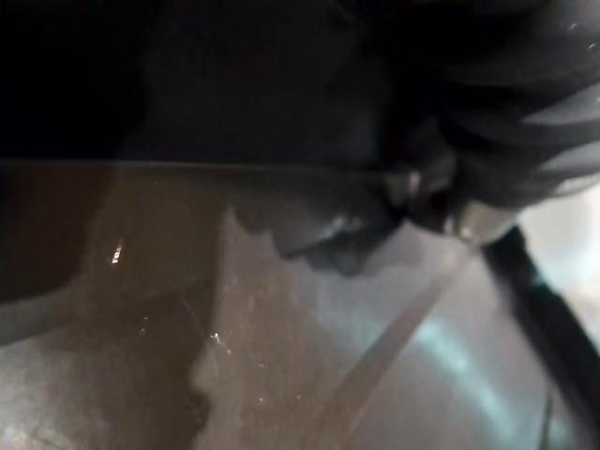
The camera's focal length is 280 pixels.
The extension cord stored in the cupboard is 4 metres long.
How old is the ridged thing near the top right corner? I can't tell its age from the photo.
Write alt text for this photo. A blurry, dim close-up of a dark ridged object and its reflection against a shiny, brownish-grey surface.
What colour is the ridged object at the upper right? It's mostly black, with grey highlights.
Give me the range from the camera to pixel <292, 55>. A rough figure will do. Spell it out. Nine centimetres.
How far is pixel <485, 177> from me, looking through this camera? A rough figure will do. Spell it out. Eleven centimetres.
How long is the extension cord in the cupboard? 4 metres.
